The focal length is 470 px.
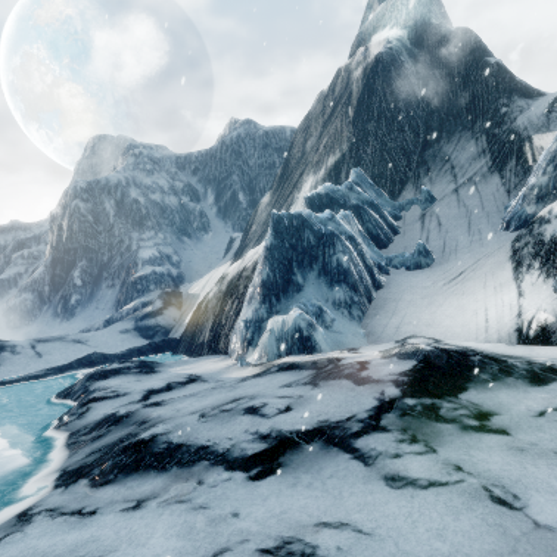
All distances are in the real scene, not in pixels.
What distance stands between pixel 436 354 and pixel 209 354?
1657 centimetres

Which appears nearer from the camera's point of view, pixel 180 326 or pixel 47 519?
pixel 47 519

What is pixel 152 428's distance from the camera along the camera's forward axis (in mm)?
10451

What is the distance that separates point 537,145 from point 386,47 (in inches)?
781

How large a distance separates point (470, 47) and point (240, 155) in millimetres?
39169

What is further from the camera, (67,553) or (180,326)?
(180,326)

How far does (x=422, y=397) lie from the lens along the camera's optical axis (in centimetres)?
973

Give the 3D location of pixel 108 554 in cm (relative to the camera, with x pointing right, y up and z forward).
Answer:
(-221, -358, 564)

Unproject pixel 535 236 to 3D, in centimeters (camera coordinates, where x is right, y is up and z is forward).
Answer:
(1142, 172, 2184)

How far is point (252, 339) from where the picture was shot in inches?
889

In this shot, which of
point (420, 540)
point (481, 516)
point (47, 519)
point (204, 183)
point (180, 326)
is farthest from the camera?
point (204, 183)

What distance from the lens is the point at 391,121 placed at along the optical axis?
4126 centimetres

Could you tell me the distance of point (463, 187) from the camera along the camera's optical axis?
34.1 meters

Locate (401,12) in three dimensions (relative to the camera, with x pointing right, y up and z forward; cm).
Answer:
(1217, 2617, 5133)

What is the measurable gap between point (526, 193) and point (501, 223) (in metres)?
1.89

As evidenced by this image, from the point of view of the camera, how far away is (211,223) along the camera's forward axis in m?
69.6

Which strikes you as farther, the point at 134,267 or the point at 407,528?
the point at 134,267

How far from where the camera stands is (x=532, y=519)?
535 centimetres

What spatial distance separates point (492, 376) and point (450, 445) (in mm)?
3768

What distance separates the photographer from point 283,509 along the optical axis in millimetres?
6472

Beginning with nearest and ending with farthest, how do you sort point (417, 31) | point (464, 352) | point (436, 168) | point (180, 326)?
point (464, 352)
point (436, 168)
point (180, 326)
point (417, 31)

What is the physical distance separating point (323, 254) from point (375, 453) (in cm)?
1818

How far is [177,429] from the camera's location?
32.7 feet
